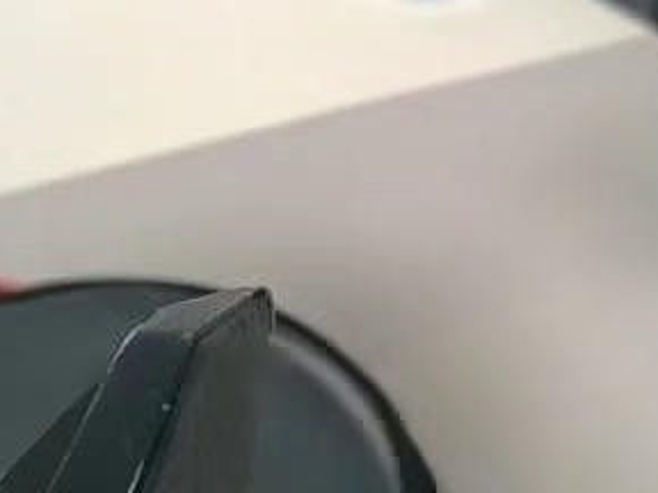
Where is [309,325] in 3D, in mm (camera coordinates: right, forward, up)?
(-7, 344, -30)

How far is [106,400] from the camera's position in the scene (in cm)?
7.3

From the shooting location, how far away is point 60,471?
67 mm

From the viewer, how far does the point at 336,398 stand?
313mm

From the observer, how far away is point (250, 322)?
0.096m

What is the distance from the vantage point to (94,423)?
0.231 feet

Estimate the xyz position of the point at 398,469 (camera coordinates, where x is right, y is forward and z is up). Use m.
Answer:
(0.023, 0.292, -0.072)

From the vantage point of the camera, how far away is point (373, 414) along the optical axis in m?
0.310

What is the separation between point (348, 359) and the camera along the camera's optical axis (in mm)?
329

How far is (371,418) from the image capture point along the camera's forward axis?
0.308 meters

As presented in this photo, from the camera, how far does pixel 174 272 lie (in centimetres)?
35.8
